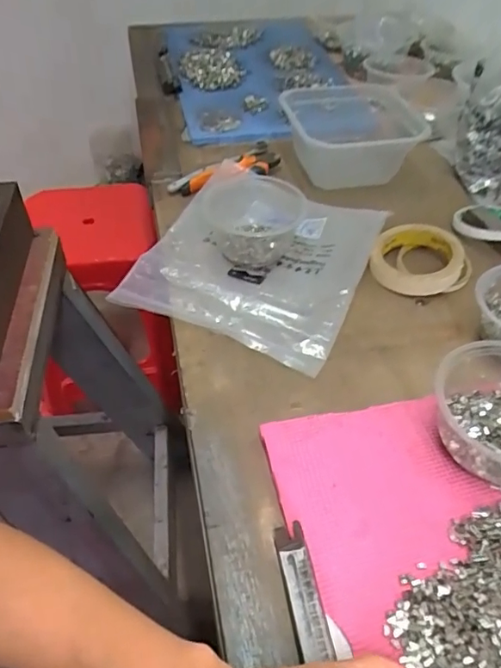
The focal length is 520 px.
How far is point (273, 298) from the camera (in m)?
0.57
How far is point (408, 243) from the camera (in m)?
0.57
